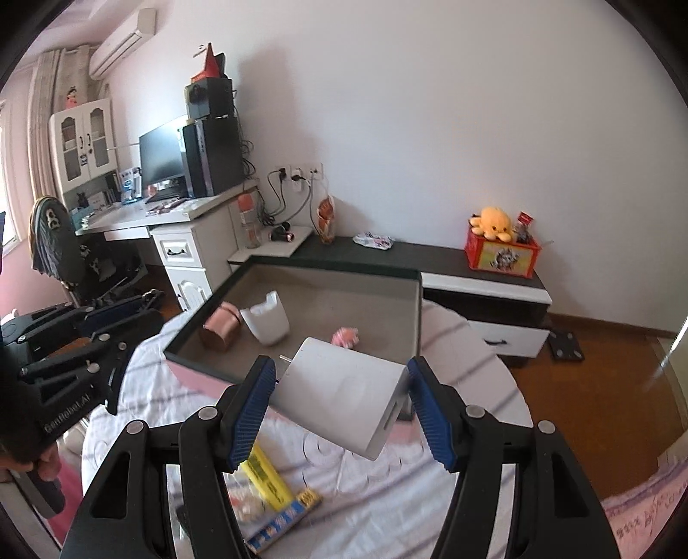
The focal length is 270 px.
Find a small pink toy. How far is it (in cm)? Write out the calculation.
Location: (345, 336)
Opposite edges: (333, 333), (359, 340)
Apparent size = sqrt((359 - 333)^2 + (340 - 333)^2) = 27 px
Real size: about 3.2 cm
Depth = focal length * real size / apparent size = 270 * 3.2 / 27 = 32.0 cm
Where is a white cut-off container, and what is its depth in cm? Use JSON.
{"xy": [265, 324], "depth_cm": 32.0}
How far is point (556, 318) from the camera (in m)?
1.251
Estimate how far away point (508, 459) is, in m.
0.059
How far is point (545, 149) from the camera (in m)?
0.818
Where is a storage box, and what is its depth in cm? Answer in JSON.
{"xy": [301, 379], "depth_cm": 10.5}
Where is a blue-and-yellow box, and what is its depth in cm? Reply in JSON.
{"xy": [286, 518], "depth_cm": 15.4}
